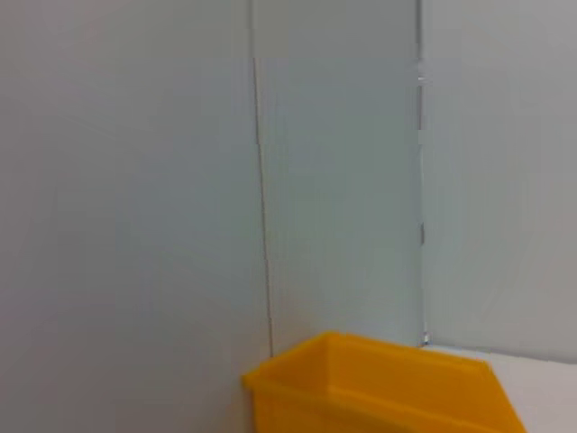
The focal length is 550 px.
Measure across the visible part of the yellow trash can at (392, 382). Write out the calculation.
True size: about 23.2 cm
Edges: (242, 382), (499, 382)
Size in pixels = 499 - 242 = 257 px
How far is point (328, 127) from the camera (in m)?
0.635
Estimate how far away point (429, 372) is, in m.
0.531
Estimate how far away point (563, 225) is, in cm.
75.5
